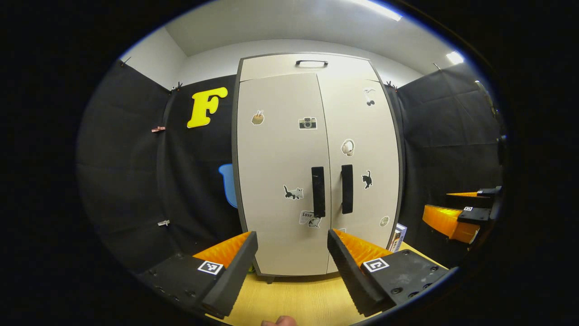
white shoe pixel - Not in view.
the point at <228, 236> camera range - 80.6 centimetres.
